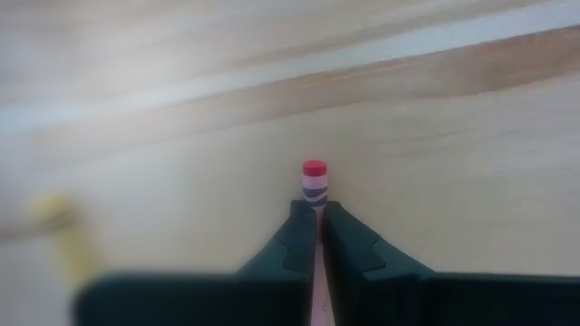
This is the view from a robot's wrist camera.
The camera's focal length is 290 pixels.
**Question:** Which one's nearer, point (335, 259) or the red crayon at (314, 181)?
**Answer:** point (335, 259)

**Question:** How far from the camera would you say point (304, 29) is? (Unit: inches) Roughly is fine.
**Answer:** approximately 4 inches

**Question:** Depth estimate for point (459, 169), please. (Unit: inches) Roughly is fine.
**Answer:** approximately 4 inches

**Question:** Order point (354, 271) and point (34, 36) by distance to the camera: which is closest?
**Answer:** point (354, 271)

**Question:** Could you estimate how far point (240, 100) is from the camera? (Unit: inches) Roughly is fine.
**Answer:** approximately 4 inches

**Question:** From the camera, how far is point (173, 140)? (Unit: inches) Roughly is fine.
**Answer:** approximately 4 inches

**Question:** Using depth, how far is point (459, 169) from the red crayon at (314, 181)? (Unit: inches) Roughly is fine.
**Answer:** approximately 2 inches

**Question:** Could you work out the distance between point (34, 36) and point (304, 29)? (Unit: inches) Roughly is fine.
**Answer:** approximately 4 inches

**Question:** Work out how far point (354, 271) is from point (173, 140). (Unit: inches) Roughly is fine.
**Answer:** approximately 3 inches

